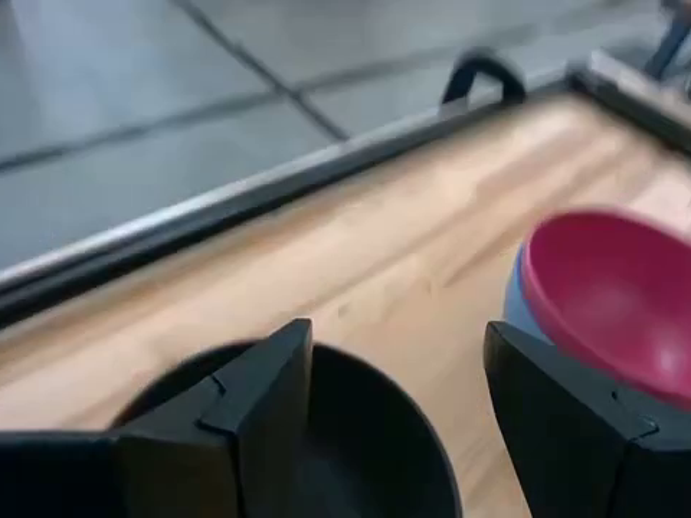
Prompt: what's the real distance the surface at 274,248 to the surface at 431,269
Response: 5.0 inches

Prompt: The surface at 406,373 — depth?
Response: 12.3 inches

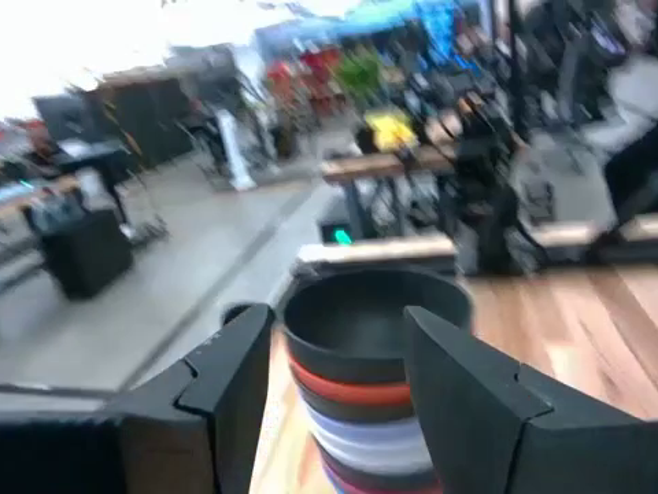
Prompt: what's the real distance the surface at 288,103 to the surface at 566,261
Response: 202.4 inches

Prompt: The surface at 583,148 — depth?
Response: 23.2 inches

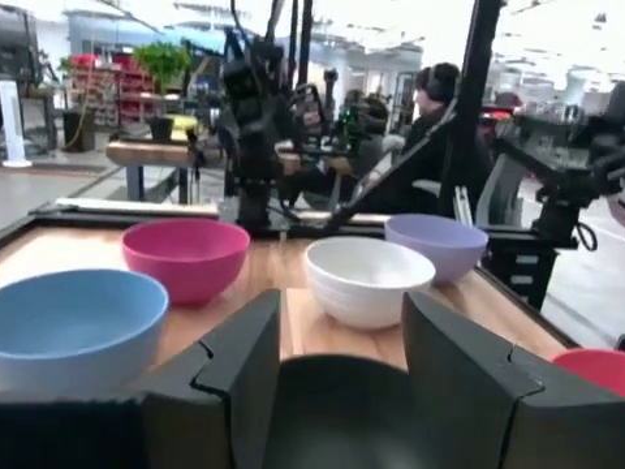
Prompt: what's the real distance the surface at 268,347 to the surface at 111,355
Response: 10.0 inches

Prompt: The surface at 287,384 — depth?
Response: 11.2 inches

